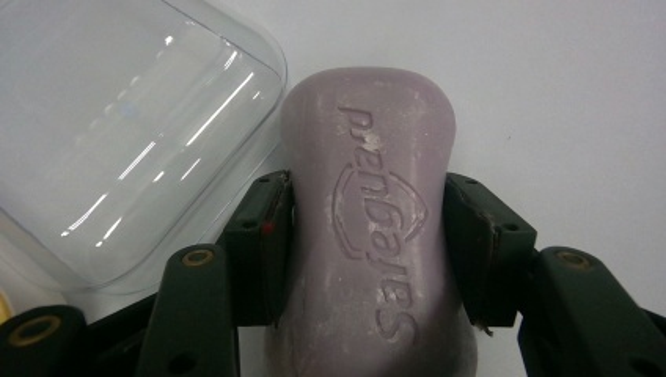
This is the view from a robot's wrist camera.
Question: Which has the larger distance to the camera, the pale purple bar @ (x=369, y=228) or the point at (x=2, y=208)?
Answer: point at (x=2, y=208)

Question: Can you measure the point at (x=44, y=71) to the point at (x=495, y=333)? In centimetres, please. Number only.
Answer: 17.8

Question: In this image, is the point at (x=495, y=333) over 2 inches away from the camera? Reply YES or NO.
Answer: YES

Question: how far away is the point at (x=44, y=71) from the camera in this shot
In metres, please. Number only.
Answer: 0.126

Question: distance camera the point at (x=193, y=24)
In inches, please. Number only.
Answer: 5.2

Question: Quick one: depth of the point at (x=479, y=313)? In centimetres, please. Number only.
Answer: 7.2

